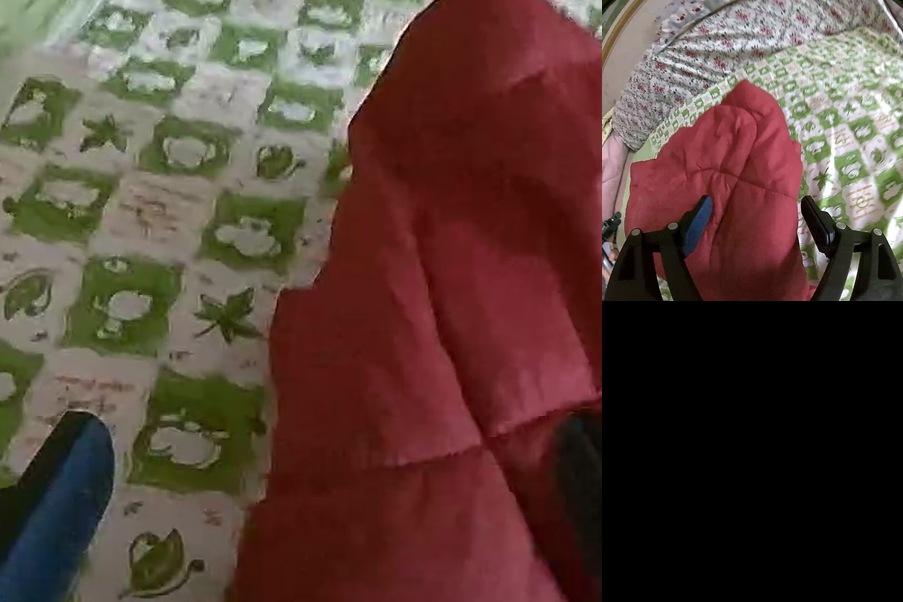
If I'm looking through this camera, how far away is the red quilted jacket at (593,341)?
Answer:
0.178 meters.
Find the depth of the surface at (250,457).
Answer:
0.239 meters.
What's the camera's distance to the surface at (92,82)?
Answer:
0.331 meters.
Is the surface at (588,476) or the green-checked bedsheet at (162,129) the nearer one?
Answer:
The surface at (588,476).
Along the viewing direction, how far away is the surface at (328,56)?
Answer:
0.390 meters.
how far between the green-checked bedsheet at (162,129) and the red quilted jacket at (593,341)
Answer:
0.229 meters.
Which is further into the scene, the surface at (597,601) or the surface at (63,481)?
Answer:
The surface at (597,601).
The surface at (92,82) to the surface at (328,56), how far?
Answer:
0.141 meters.
